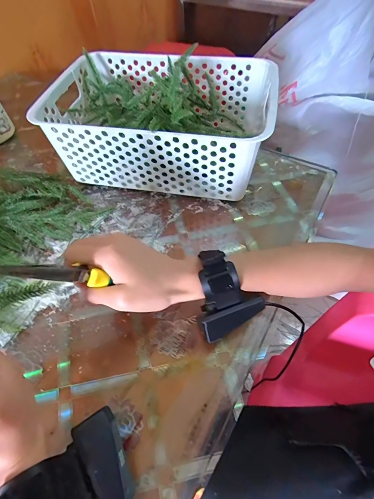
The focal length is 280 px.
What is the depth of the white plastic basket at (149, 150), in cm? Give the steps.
Edges: (30, 107), (272, 134)
Real size: about 37.1 cm
Apparent size = sqrt((272 - 30)^2 + (134 - 107)^2) = 244 px
Distance from the camera = focal length * real size / apparent size = 280 * 37.1 / 244 = 42.6 cm
